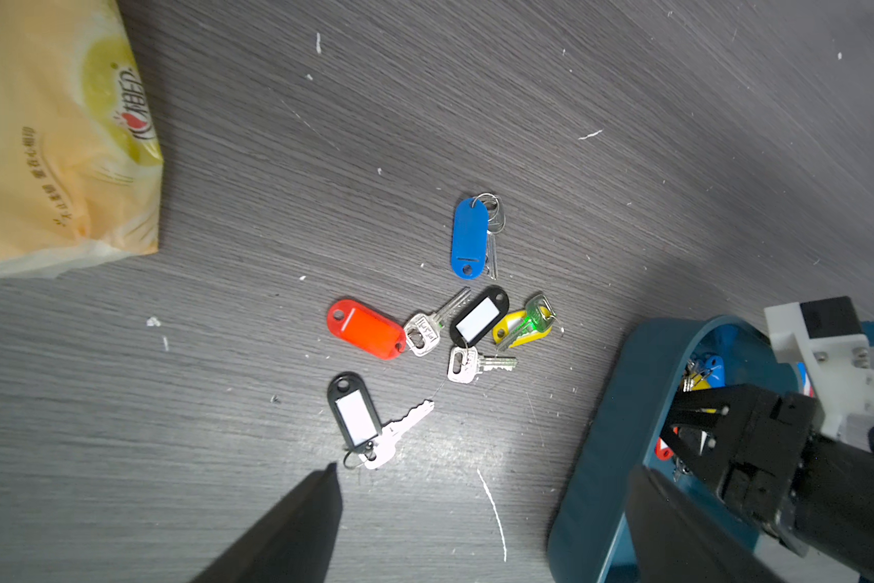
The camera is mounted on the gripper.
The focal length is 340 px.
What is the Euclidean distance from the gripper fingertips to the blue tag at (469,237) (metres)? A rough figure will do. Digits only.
0.15
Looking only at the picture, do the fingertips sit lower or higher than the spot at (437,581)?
Higher.
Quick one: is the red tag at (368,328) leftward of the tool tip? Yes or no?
Yes.
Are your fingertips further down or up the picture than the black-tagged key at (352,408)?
Down.
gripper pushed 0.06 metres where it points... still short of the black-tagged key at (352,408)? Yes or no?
Yes.
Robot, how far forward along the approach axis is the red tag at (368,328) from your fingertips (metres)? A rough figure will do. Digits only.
0.11
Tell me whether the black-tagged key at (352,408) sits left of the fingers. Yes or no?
Yes.
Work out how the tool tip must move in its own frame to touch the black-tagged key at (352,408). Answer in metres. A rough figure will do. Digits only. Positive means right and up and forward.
[-0.07, -0.06, 0.10]
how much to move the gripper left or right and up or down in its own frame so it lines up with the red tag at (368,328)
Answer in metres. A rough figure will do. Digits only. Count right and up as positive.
[-0.06, -0.02]
